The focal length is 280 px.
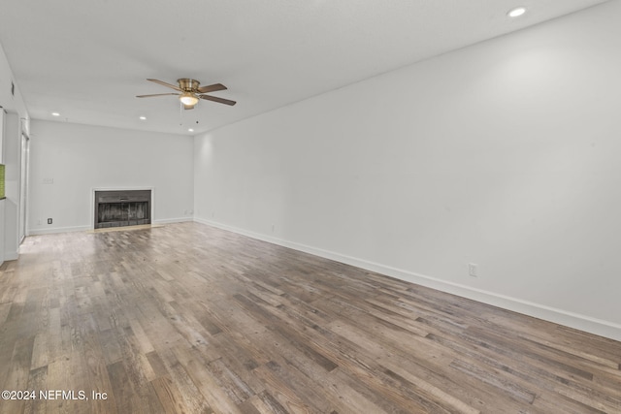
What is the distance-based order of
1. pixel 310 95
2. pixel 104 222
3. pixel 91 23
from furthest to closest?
1. pixel 104 222
2. pixel 310 95
3. pixel 91 23

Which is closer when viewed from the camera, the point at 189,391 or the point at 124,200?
the point at 189,391

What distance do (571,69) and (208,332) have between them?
386 cm

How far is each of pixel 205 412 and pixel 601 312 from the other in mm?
3139

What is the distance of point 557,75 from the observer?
2.55 m

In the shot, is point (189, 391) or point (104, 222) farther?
point (104, 222)

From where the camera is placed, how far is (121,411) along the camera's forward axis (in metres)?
1.49

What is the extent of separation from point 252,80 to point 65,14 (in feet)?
6.80

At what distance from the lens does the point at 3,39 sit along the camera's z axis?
9.52ft

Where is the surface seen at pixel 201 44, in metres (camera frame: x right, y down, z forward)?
(-1.16, -1.74, 3.02)

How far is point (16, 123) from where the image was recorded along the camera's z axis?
442 cm

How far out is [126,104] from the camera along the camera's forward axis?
5242mm

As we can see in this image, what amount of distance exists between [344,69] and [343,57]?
34cm

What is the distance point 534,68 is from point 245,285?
12.3ft

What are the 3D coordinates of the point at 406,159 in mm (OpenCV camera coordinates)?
(1231, -612, 3643)

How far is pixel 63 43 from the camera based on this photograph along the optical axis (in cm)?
299

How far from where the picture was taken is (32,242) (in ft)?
18.5

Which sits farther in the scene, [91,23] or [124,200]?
[124,200]

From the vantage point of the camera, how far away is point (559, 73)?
2539 millimetres

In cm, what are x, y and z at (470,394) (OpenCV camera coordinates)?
(95, 112, 168)

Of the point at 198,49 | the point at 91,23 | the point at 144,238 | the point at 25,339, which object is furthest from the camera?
the point at 144,238

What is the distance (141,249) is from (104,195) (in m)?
3.47

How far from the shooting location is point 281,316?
8.61 ft
